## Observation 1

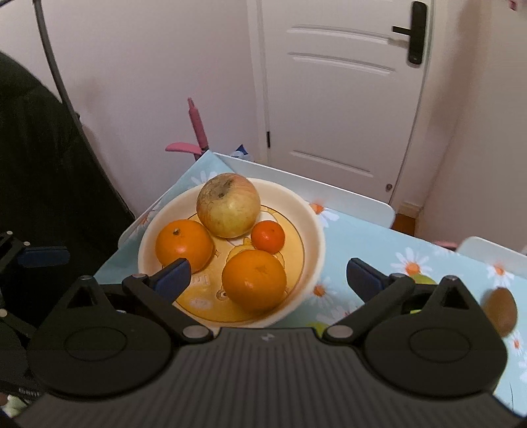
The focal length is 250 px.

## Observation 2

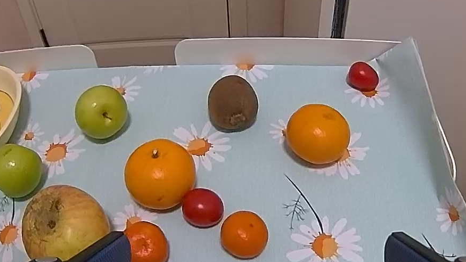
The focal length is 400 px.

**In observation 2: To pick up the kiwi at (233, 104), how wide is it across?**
The width of the kiwi at (233, 104) is 2.0 in.

